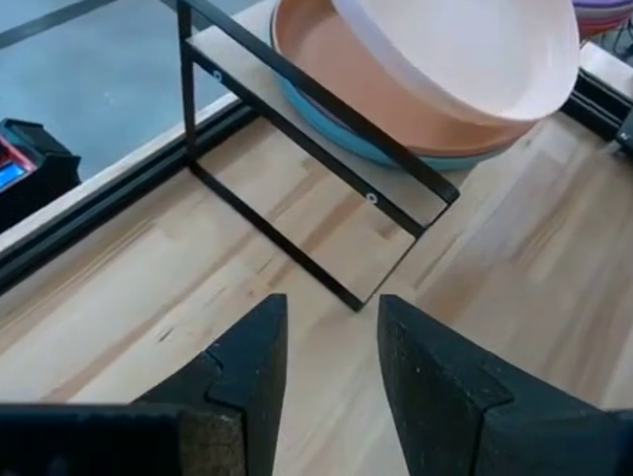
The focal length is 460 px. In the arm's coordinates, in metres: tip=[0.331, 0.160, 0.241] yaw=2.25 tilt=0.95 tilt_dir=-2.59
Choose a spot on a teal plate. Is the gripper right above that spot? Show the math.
Teal plate: pixel (324, 121)
Spot straight below the gripper: (250, 463)
Error right in the picture ≈ 0.019 m
Error up in the picture ≈ 0.156 m
Picture right, in the arm's axes = (cos(yaw), sin(yaw)) = (cos(2.25), sin(2.25)) = (-0.628, 0.778)
Picture up, in the arm's axes = (-sin(yaw), cos(yaw)) = (-0.778, -0.628)
Move = error right · picture right + error up · picture up = 0.019 · (-0.628, 0.778) + 0.156 · (-0.778, -0.628) = (-0.133, -0.083) m
Target = tip + move = (0.331, 0.160) + (-0.133, -0.083) = (0.198, 0.077) m
Length of the move = √((-0.133)² + (-0.083)²) = 0.157 m
Lined up (within 0.02 m)? 0.157 ≥ 0.02, so no
